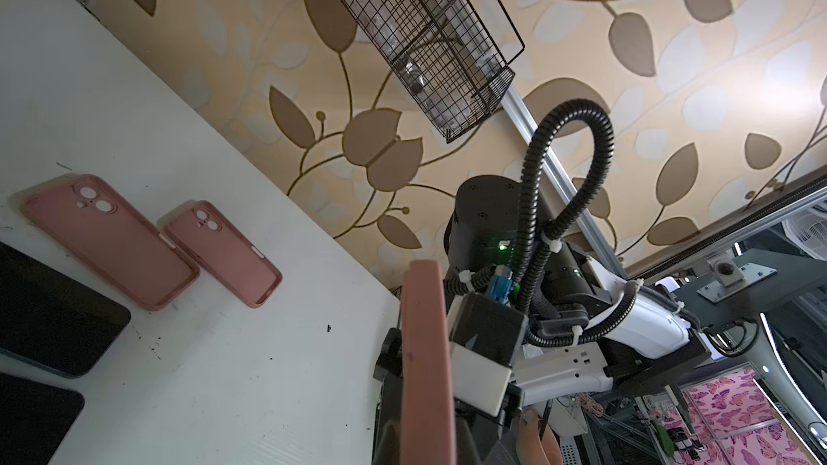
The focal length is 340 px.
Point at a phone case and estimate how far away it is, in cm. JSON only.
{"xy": [83, 214], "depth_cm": 34.9}
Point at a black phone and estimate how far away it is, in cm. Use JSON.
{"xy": [69, 316], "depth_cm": 30.0}
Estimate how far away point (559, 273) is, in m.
0.291
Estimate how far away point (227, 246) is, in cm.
46.4
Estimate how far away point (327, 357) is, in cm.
51.2
